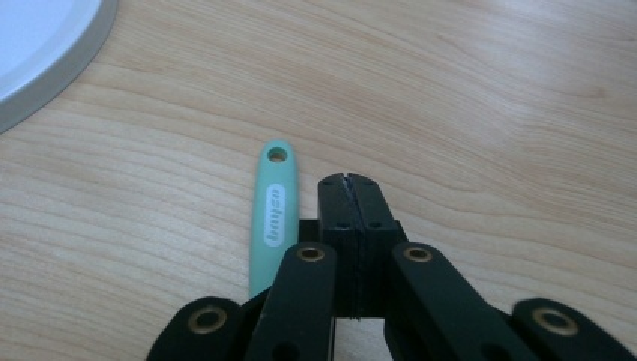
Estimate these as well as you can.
Is the mint-green utensil handle at pixel (274,209) at less than 60 millimetres from the camera? (yes/no)
no
How much distance separates the camera from the spot at pixel (68,215) in mm?
118 millimetres
Kindly provide the distance between the mint-green utensil handle at pixel (274,209) and the spot at pixel (251,203). Give it in mm.
14 millimetres
More than 200 millimetres between the camera and the spot at pixel (173,295)? (yes/no)
no
Do you think the spot at pixel (128,321) or the spot at pixel (347,245) is closer to the camera?
the spot at pixel (347,245)
How far is the spot at pixel (293,124) from where the picture was taken in mm?
147 millimetres
i need the depth for the spot at pixel (511,269)
Give it in mm.
127 millimetres
What's the z-distance of the spot at pixel (251,203) from the camera in mm?
128 millimetres
